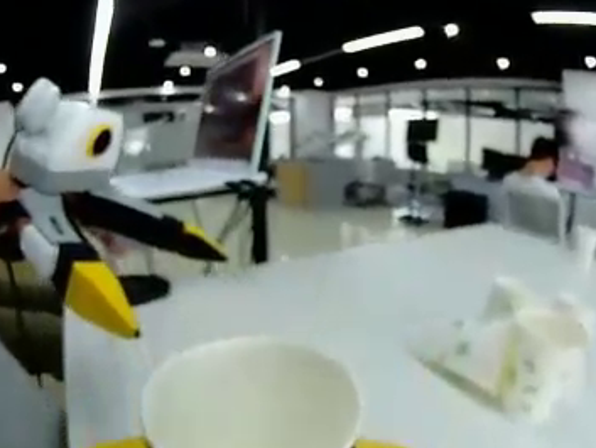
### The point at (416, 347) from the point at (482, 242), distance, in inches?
Approx. 23.6 in.

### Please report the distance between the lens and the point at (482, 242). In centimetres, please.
Approx. 83.6 cm.

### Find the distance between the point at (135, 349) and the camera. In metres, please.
Approx. 0.330 m.

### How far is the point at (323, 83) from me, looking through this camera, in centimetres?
Approx. 590.7 cm.

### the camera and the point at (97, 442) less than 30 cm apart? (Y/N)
Y.

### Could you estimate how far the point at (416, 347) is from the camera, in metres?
Approx. 0.355 m.

